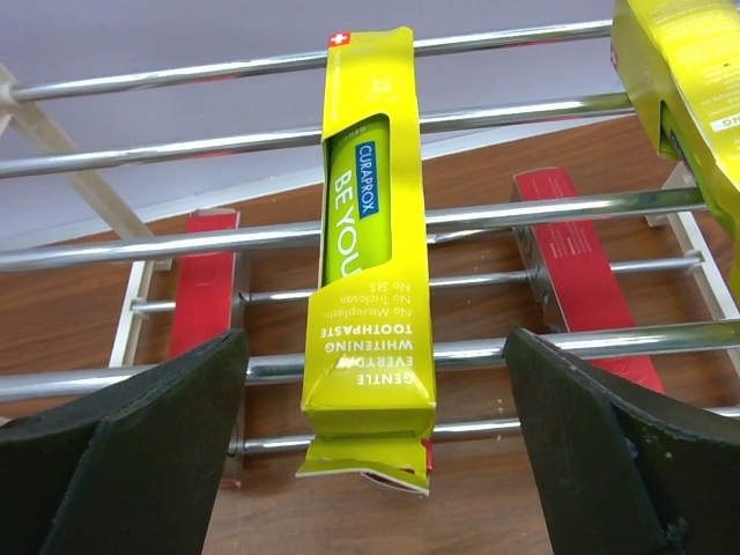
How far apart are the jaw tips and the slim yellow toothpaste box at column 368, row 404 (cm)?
~3.7 cm
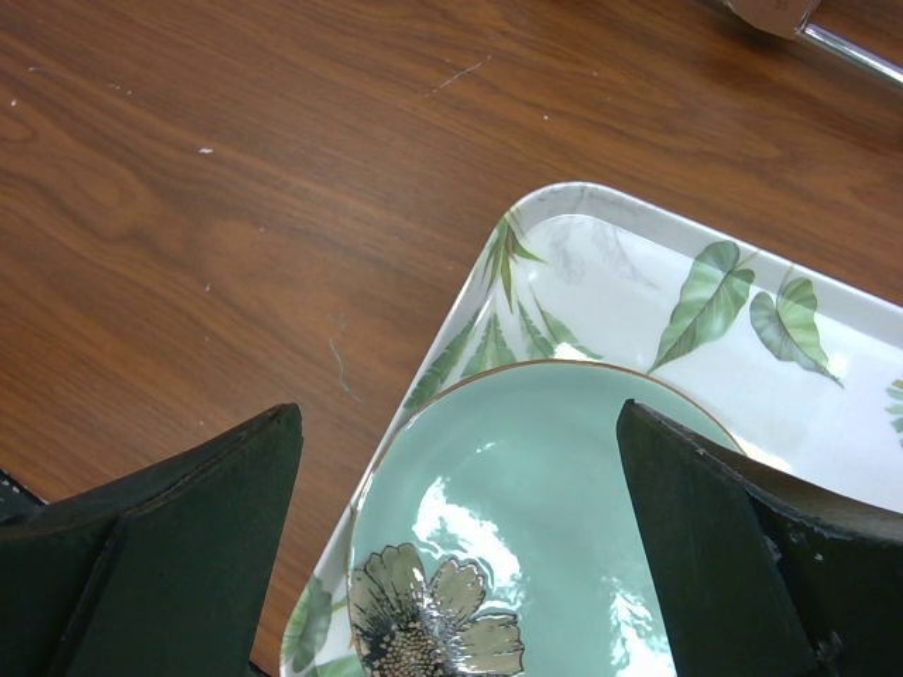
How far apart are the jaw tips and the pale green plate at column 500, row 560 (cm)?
~14.5 cm
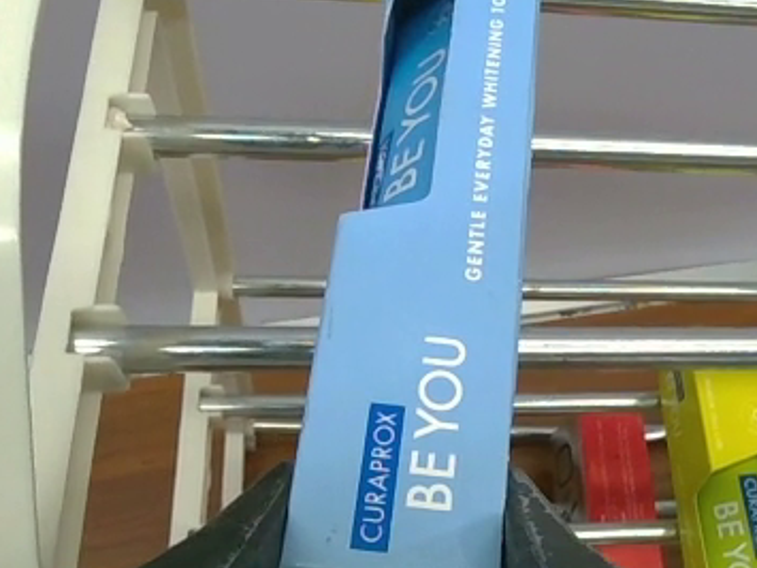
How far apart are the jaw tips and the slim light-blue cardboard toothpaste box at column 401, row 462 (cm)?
~2.0 cm
